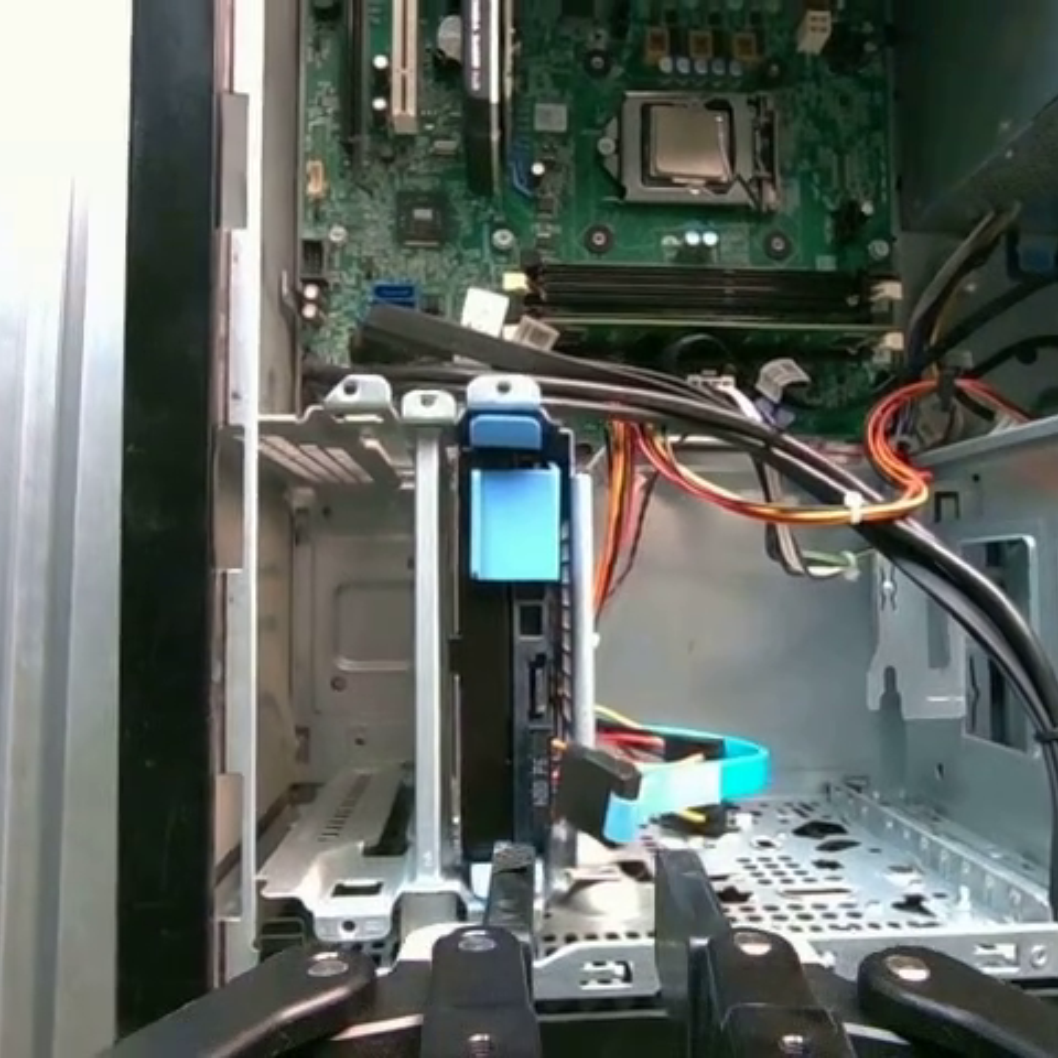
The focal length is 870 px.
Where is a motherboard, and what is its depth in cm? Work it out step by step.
Location: (613, 177)
Endpoints: (300, 217), (891, 217)
Size in the image = 891 - 300 = 591 px
Real size: about 24.4 cm
Distance = focal length * real size / size in the image = 870 * 24.4 / 591 = 35.9 cm
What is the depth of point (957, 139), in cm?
32.9
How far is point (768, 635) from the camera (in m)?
0.370
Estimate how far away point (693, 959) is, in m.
0.115
